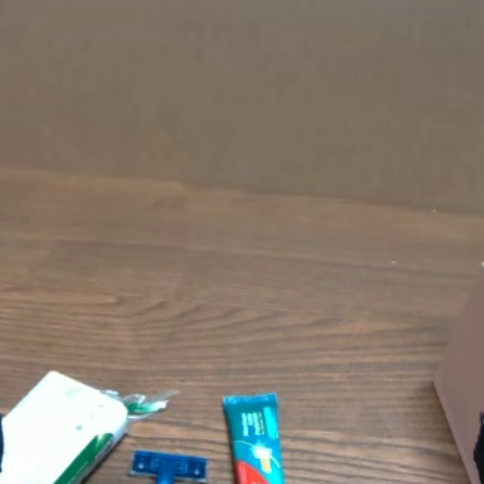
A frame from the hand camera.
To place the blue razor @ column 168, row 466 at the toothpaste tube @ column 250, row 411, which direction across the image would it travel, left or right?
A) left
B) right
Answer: B)
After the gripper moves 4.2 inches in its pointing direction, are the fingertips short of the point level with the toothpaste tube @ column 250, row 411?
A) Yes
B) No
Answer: A)
